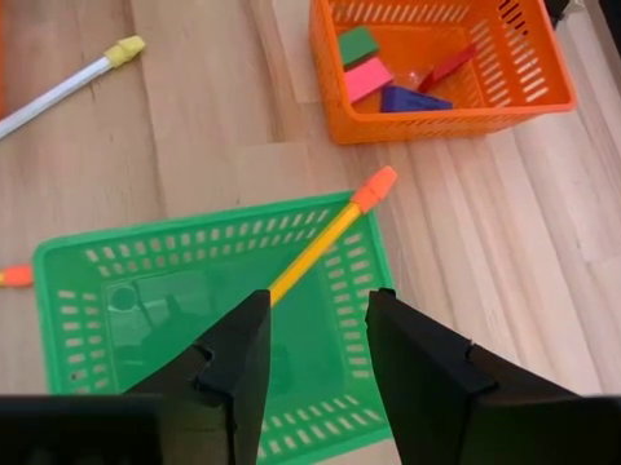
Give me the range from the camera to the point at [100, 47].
approx. 9.7 in

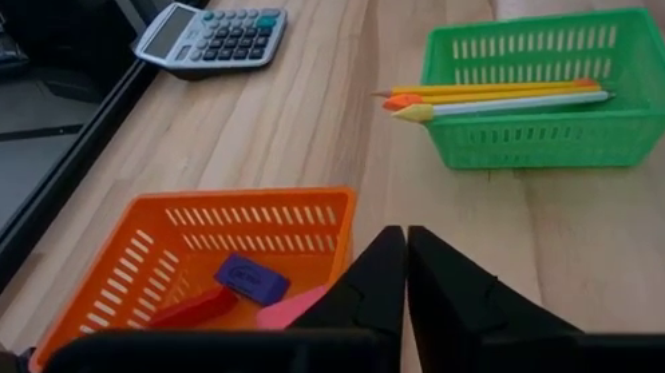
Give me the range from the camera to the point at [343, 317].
approx. 2.5 in

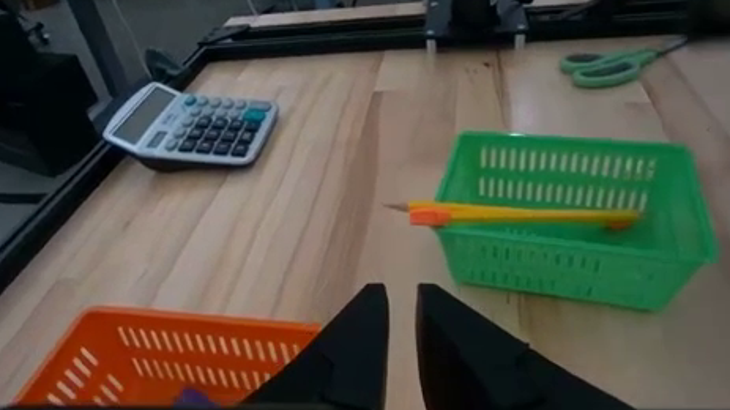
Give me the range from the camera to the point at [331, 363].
approx. 2.7 in

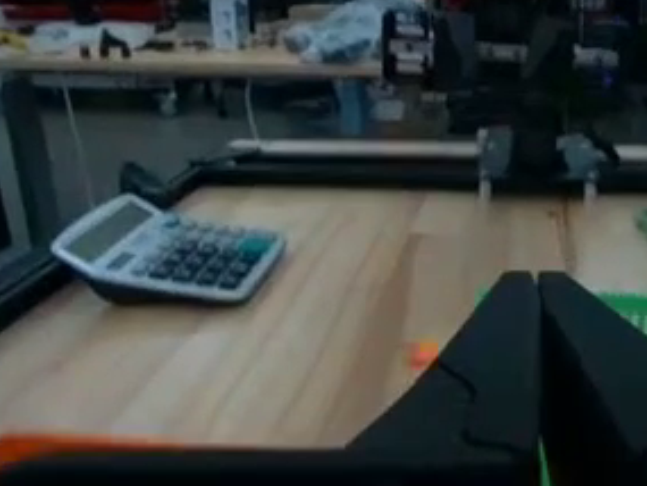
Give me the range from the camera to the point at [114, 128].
approx. 166.2 in

